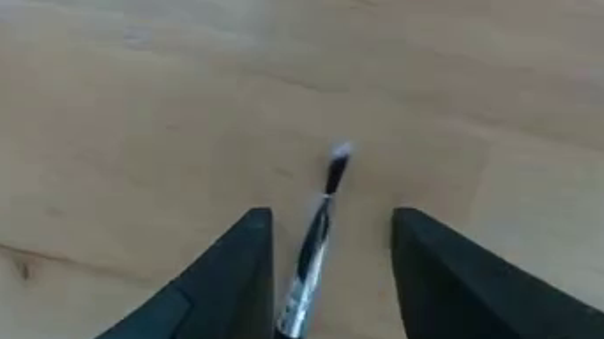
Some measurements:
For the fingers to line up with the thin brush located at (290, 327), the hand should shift 1 cm left.
